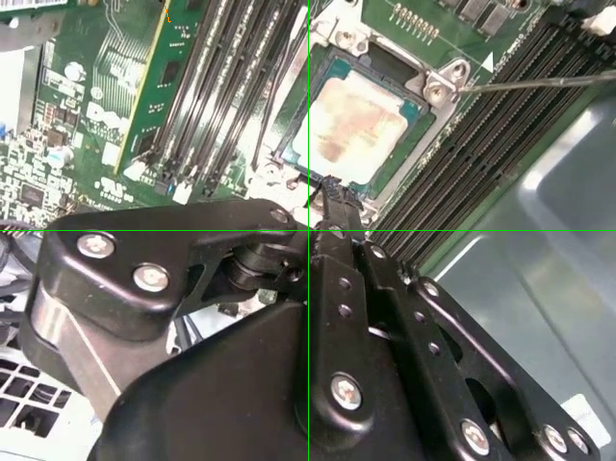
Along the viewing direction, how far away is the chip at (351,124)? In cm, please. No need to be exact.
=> 17
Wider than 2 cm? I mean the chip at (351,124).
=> Yes
